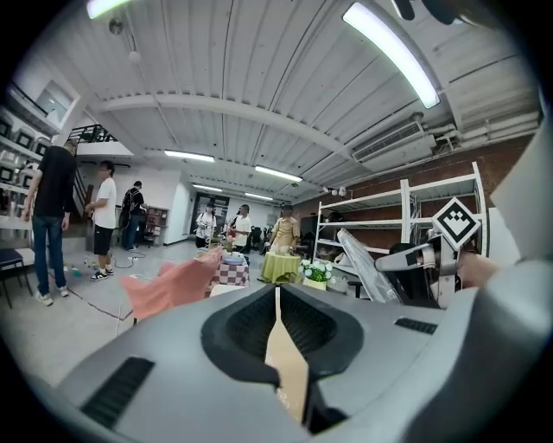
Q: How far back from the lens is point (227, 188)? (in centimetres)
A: approximately 511.8 centimetres
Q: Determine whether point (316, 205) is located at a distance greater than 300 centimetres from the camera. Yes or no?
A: yes
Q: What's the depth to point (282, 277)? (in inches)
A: approximately 80.1 inches
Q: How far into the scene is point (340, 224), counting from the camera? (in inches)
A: approximately 95.5 inches
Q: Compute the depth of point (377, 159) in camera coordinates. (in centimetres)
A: approximately 185.9 centimetres
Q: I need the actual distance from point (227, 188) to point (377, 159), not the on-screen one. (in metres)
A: approximately 5.013 metres
